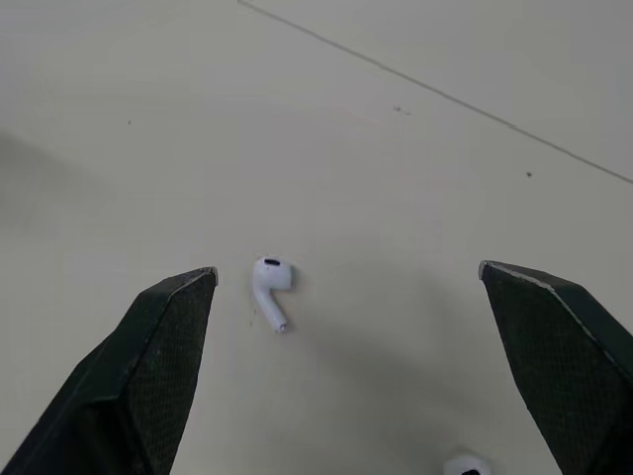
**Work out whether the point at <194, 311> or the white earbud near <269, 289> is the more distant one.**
white earbud near <269, 289>

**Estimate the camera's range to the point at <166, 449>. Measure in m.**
0.069

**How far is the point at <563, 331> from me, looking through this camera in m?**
0.069

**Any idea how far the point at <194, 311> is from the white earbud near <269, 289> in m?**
0.080

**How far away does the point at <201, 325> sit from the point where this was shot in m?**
0.092

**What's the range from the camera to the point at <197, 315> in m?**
0.089

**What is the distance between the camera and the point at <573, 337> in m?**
0.066

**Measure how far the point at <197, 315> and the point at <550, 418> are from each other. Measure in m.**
0.076

